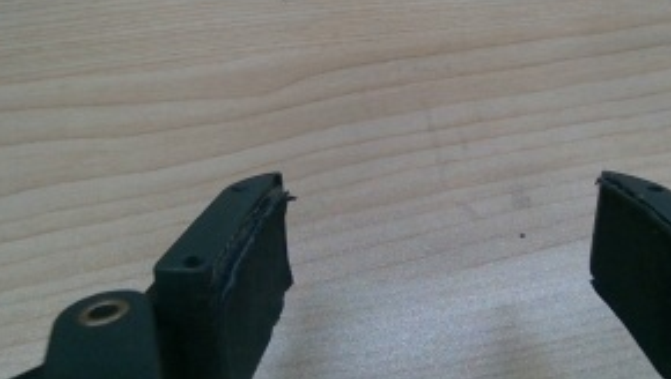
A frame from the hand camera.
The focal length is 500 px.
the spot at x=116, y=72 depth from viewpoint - 169 mm.
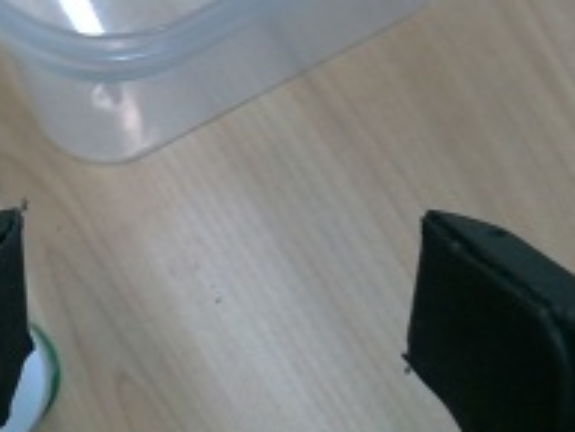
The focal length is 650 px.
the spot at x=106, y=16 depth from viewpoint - 238 mm.
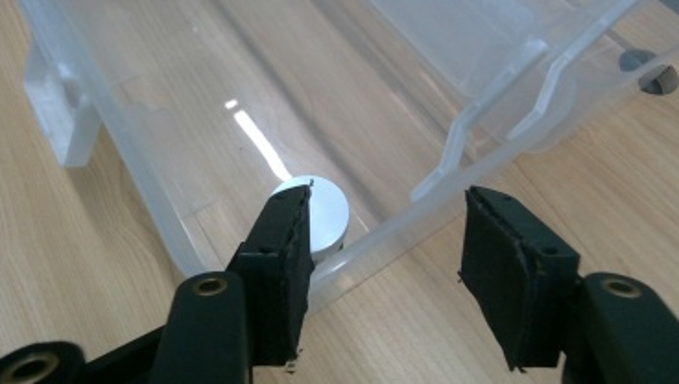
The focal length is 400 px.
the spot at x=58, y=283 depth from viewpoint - 228 mm.
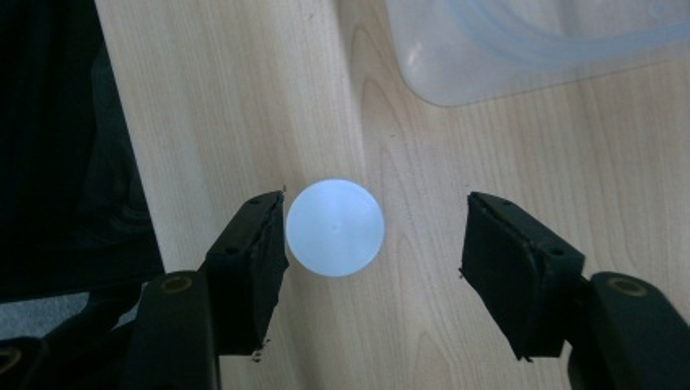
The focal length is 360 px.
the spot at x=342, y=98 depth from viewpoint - 192 mm.
